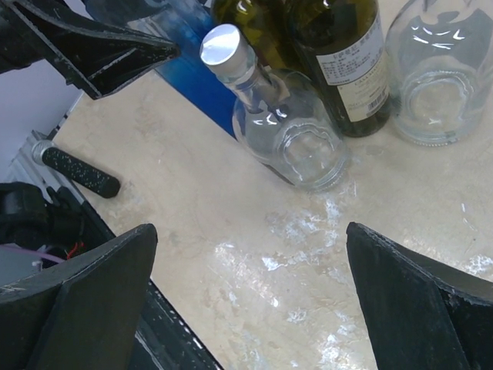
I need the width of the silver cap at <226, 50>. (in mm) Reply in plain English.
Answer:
The physical width of the silver cap at <226, 50> comes out to 38 millimetres.
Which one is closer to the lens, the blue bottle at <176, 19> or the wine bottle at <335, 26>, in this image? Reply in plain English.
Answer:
Of the blue bottle at <176, 19> and the wine bottle at <335, 26>, the camera is closer to the wine bottle.
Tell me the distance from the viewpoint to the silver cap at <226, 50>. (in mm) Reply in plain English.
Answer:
In this image, the depth of the silver cap at <226, 50> is roughly 225 millimetres.
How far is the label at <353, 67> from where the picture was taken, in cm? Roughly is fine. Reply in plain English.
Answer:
Measured from the camera, the label at <353, 67> is 28 centimetres away.
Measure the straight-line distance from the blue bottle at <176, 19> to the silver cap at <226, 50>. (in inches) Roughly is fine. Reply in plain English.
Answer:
As the crow flies, the blue bottle at <176, 19> to the silver cap at <226, 50> is 4 inches.
